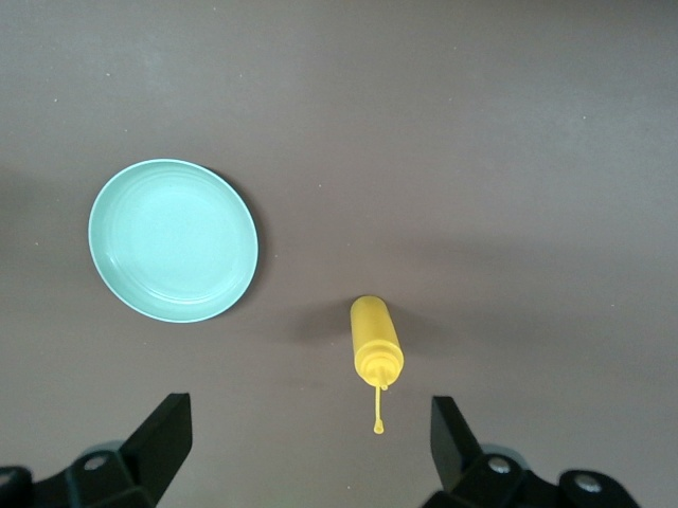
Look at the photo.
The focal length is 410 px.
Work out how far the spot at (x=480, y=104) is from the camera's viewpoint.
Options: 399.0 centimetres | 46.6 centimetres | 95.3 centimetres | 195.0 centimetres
46.6 centimetres
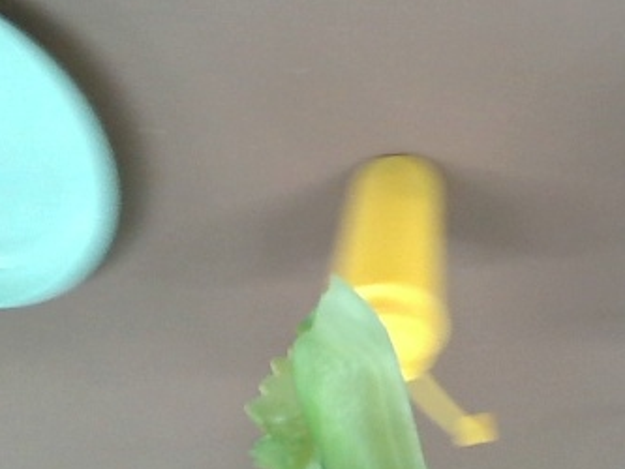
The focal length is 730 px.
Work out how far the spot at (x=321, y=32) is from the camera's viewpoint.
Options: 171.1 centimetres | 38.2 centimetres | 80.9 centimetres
38.2 centimetres
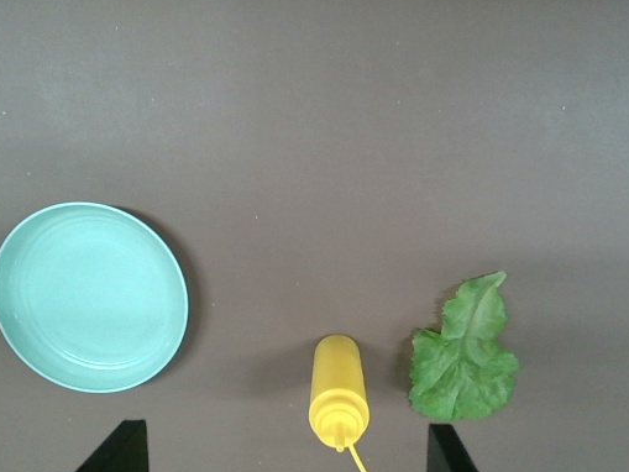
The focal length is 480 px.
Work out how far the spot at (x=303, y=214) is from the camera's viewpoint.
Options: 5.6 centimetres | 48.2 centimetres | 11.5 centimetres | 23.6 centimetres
48.2 centimetres
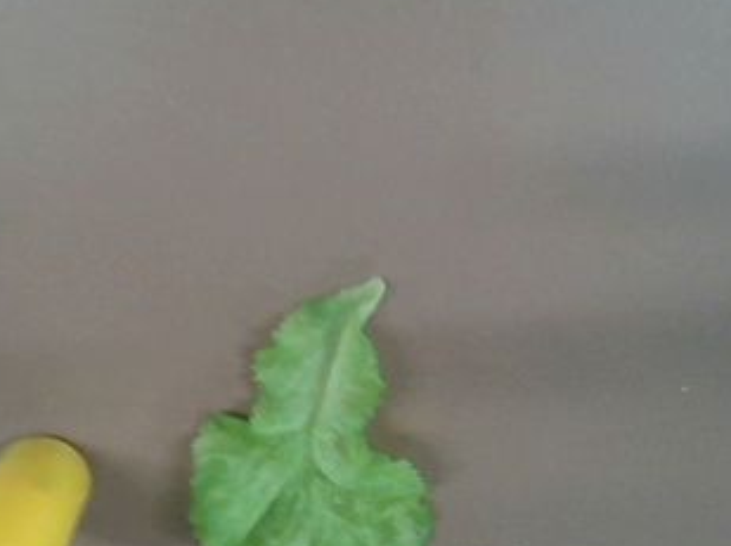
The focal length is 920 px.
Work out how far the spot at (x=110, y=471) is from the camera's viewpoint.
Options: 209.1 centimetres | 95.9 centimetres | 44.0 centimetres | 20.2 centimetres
44.0 centimetres
